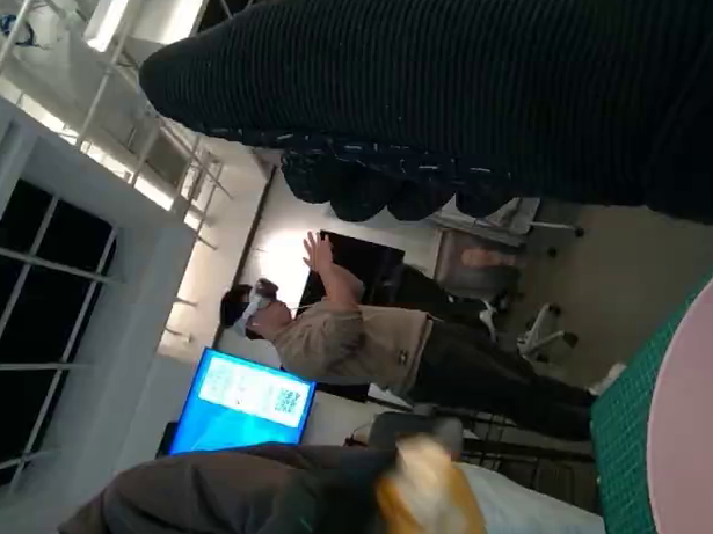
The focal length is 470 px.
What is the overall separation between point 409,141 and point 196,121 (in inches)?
1.98

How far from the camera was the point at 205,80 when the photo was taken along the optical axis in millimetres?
102

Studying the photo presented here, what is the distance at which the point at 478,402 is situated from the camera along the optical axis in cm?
139.1

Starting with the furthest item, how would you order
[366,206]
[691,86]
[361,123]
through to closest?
[366,206], [361,123], [691,86]

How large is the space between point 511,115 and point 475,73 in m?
0.01

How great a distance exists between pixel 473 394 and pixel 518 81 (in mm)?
1390

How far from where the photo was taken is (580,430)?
4.663ft

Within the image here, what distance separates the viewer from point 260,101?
3.96 inches

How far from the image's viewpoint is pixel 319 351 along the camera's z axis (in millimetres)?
1361

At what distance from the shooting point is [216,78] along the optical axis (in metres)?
0.10

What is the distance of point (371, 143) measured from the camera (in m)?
0.10

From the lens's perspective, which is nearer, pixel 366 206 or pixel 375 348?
pixel 366 206

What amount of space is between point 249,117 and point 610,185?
2.91 inches

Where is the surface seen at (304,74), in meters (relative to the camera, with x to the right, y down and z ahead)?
(-0.011, -0.040, 0.097)

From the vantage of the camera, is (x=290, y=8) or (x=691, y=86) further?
(x=290, y=8)

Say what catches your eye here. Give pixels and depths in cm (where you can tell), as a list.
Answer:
- person (382, 348): 136.8 cm
- blue screen (244, 397)

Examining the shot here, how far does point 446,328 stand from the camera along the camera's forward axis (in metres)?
1.41

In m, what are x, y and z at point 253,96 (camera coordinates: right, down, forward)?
(-0.022, -0.037, 0.101)
